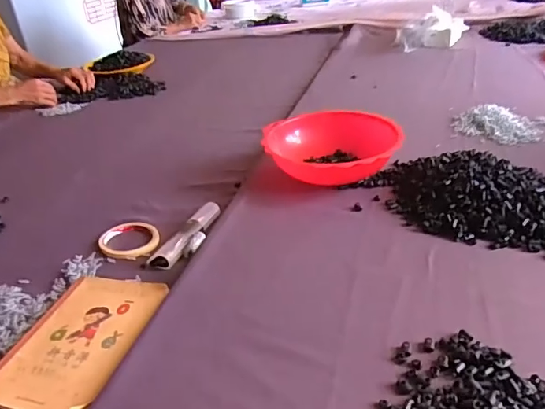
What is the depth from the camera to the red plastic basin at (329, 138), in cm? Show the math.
Edges: (260, 141), (403, 141)
True size parallel to the image plane ≈ 26.5 cm
Size in the image = 403 - 260 = 143 px
Focal length ≈ 470 px
Distance = focal length × true size / size in the image = 470 × 26.5 / 143 = 87.1 cm
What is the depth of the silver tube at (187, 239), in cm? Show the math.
Edges: (155, 268), (219, 205)
True size parallel to the image plane ≈ 14.3 cm
Size in the image = √((219 - 155)² + (268 - 205)²) = 90 px
Distance = focal length × true size / size in the image = 470 × 14.3 / 90 = 74.7 cm
